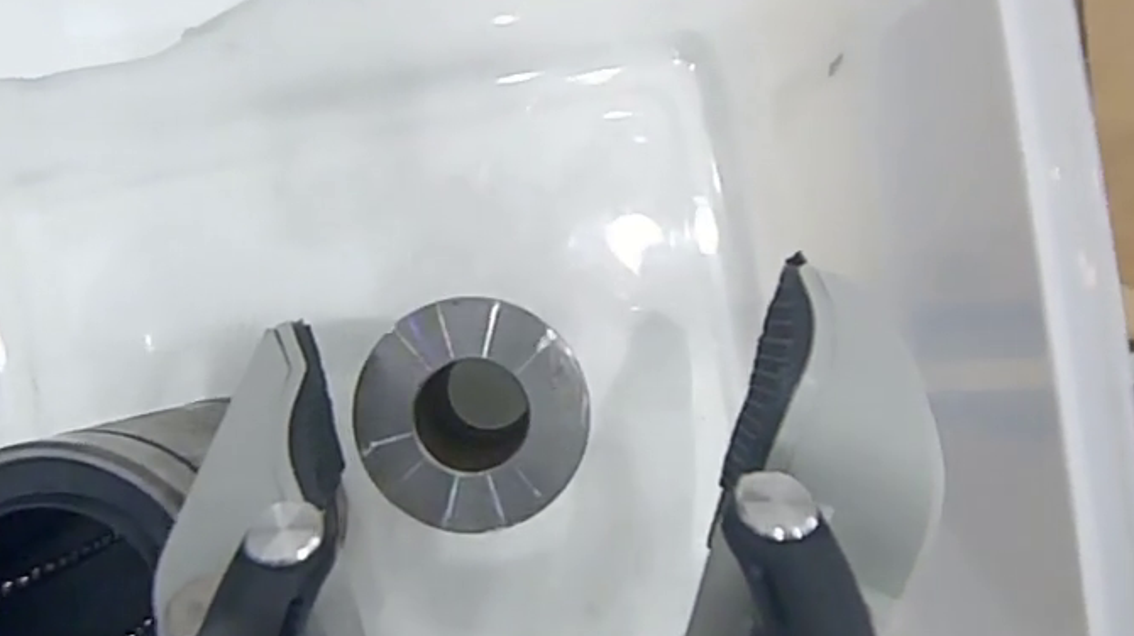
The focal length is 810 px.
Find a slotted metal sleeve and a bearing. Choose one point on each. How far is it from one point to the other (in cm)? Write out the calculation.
Slotted metal sleeve: pixel (471, 435), depth ≈ 13.6 cm
Bearing: pixel (11, 603), depth ≈ 12.6 cm
Difference across the image ≈ 7.6 cm
Depth difference = 13.6 - 12.6 = 1.0 cm
Distance = sqrt(difference across the image^2 + depth difference^2) = sqrt(7.6^2 + 1.0^2) = 7.7 cm
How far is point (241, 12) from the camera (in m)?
0.18
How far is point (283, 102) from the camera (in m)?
0.18
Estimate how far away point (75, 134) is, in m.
0.18
